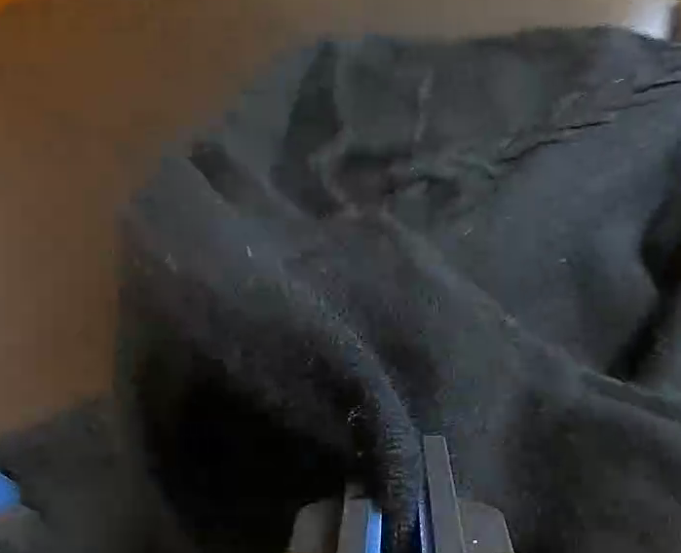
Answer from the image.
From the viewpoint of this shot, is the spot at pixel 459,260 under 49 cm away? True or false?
True.

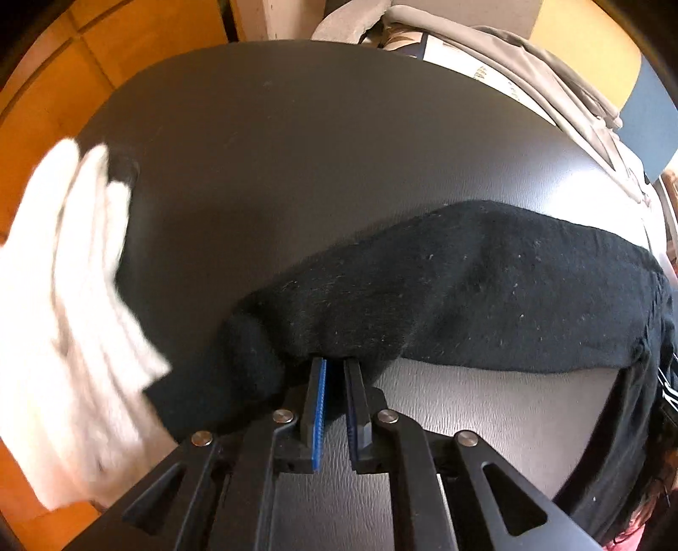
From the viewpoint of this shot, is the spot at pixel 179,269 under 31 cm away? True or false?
True.

